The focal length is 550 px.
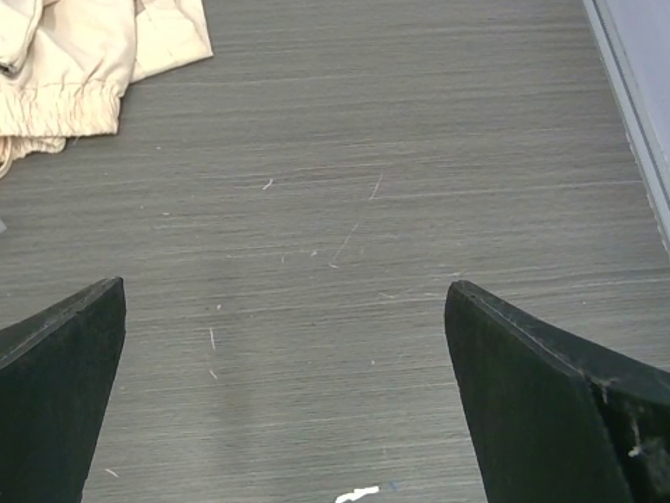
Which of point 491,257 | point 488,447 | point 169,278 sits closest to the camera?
point 488,447

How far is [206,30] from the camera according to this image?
506 mm

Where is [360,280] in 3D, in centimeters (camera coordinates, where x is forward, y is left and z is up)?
(44.4, -1.9, -2.3)

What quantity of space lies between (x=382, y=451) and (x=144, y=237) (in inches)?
9.69

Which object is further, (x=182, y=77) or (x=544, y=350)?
(x=182, y=77)

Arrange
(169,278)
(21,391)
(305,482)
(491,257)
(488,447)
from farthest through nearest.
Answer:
(491,257)
(169,278)
(305,482)
(488,447)
(21,391)

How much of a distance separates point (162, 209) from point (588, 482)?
412 millimetres

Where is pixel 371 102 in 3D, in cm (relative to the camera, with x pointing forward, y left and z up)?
(50.4, -3.3, 13.7)

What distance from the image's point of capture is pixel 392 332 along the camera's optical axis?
1.421 ft

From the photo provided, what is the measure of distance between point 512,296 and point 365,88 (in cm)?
22.5

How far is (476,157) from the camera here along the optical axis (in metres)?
0.495

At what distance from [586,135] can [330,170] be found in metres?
0.239

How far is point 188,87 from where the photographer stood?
0.490m

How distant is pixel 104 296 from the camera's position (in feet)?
0.429

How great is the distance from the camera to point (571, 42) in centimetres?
55.2

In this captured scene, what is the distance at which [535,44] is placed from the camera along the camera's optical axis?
54.7 centimetres

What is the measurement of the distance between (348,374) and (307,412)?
0.137 ft

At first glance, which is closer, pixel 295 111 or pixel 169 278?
pixel 169 278

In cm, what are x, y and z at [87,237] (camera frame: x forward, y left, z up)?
(43.3, 20.2, 1.1)

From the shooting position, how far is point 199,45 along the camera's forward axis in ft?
1.618

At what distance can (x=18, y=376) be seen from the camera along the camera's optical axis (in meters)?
0.090

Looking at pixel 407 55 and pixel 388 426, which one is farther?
pixel 407 55

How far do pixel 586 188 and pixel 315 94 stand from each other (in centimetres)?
25.4
